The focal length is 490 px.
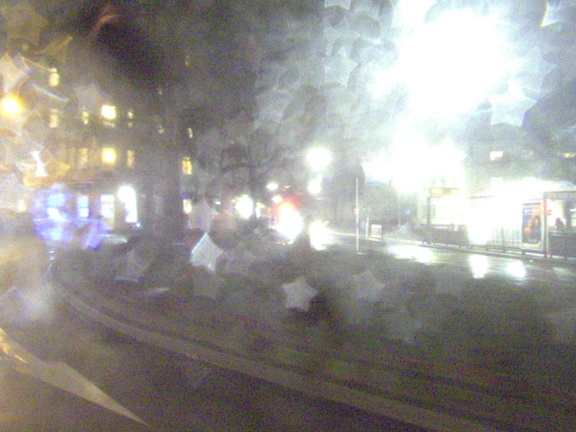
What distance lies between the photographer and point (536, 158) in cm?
5580

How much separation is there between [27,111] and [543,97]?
49.9 meters

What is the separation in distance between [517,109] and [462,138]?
7.83 metres

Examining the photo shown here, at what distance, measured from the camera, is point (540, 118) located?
5570 cm

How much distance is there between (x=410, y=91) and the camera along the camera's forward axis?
7900 millimetres

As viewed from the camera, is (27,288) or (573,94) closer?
(27,288)

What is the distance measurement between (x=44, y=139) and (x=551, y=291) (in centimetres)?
4463

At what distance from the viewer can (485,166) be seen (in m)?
57.1

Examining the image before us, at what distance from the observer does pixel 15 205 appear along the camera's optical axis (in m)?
42.4

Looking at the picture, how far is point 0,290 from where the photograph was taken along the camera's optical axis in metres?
9.91

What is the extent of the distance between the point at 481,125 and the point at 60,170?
46.6 metres

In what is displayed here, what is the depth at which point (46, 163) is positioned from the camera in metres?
41.7

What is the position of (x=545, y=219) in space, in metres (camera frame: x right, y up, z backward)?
(9.50, -0.11, -19.30)

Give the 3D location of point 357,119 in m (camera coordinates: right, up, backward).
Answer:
(1.08, 1.50, -7.93)

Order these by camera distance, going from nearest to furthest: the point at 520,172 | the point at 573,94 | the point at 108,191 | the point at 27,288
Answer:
the point at 27,288 → the point at 108,191 → the point at 573,94 → the point at 520,172

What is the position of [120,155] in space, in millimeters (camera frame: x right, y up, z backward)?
(-14540, 5083, -40924)

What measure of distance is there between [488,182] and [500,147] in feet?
12.9

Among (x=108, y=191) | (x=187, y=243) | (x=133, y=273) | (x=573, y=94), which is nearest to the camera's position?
(x=133, y=273)

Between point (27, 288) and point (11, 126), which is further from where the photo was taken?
point (11, 126)

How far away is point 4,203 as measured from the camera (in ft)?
139

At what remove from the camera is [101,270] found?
31.4 feet

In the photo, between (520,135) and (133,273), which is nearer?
(133,273)

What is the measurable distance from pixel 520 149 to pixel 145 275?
55.6m
